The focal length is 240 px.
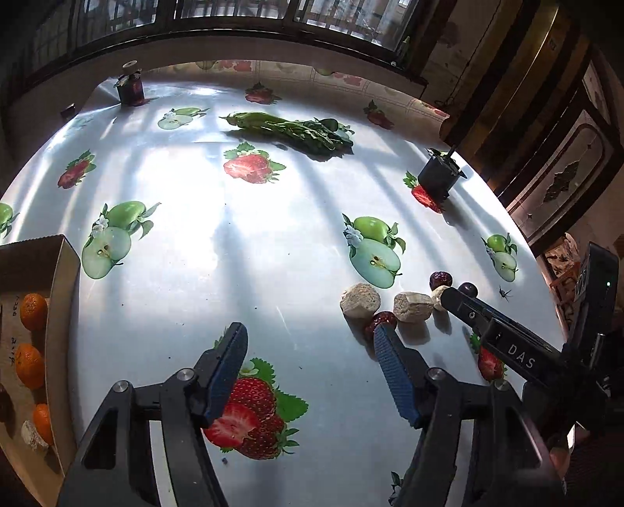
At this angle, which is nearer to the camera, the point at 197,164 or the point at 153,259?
the point at 153,259

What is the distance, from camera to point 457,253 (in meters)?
0.28

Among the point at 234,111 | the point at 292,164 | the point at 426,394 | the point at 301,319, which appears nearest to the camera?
the point at 426,394

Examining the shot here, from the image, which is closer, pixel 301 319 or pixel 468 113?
pixel 301 319

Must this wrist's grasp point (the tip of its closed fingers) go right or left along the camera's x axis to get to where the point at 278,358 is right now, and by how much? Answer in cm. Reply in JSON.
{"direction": "left", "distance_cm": 2.3}

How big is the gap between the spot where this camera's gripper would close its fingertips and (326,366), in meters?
0.06

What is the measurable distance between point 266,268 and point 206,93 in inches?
16.85

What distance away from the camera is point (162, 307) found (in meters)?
0.15

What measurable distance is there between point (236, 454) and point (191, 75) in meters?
0.63

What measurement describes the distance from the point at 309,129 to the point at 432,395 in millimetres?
336

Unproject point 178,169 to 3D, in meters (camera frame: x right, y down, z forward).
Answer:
(-0.153, -0.109, 0.232)

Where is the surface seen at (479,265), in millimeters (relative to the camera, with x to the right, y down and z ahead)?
(245, 4, 286)

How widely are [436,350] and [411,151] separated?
0.40 m

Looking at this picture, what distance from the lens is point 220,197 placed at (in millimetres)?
224

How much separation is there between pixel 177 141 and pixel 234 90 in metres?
0.23

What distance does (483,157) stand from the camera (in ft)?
3.15

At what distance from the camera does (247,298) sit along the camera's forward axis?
17.8 centimetres

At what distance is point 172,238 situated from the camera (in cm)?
18.6

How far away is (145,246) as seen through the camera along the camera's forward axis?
0.571 ft

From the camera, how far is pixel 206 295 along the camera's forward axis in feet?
0.56

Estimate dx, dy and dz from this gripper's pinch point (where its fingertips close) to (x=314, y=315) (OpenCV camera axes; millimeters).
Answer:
(3, 7, 55)

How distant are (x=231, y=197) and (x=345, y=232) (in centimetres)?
12.1

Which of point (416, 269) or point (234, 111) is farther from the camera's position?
point (234, 111)

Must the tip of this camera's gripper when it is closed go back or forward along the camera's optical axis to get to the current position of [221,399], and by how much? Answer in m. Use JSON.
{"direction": "back", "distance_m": 0.057}

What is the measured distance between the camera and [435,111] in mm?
459

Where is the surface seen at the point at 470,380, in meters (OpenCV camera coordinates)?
(0.163, 0.121, 0.185)

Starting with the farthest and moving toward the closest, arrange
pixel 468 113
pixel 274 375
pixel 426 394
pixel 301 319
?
pixel 468 113 > pixel 301 319 > pixel 274 375 > pixel 426 394
